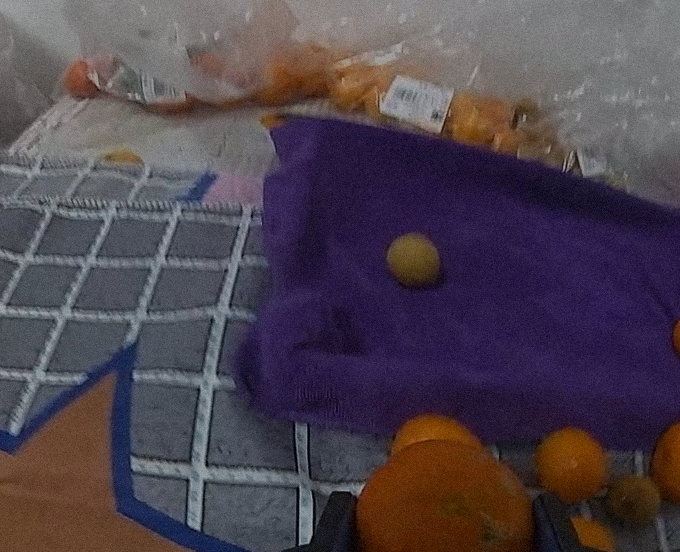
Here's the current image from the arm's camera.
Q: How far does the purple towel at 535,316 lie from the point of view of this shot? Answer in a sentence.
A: The picture puts the purple towel at 535,316 at a depth of 27.2 cm.
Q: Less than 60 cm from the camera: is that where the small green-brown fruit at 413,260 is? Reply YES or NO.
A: YES
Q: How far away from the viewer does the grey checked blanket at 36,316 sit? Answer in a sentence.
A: The range from the camera to the grey checked blanket at 36,316 is 22.6 cm.
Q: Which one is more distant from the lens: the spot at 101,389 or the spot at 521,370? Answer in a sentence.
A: Given the spot at 101,389 and the spot at 521,370, the farther one from the lens is the spot at 521,370.
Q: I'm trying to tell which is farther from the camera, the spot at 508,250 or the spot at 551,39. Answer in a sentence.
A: For the spot at 508,250 versus the spot at 551,39, the deeper object is the spot at 551,39.
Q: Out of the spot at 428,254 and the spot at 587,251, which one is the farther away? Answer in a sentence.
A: Between the spot at 428,254 and the spot at 587,251, the greater distance from the camera belongs to the spot at 587,251.
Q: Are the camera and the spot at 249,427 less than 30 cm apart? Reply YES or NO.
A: YES
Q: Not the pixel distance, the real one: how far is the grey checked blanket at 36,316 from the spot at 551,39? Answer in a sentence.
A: The direct distance between the grey checked blanket at 36,316 and the spot at 551,39 works out to 44.0 cm.
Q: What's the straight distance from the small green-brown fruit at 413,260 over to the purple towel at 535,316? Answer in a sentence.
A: The estimated distance from the purple towel at 535,316 to the small green-brown fruit at 413,260 is 7.9 cm.
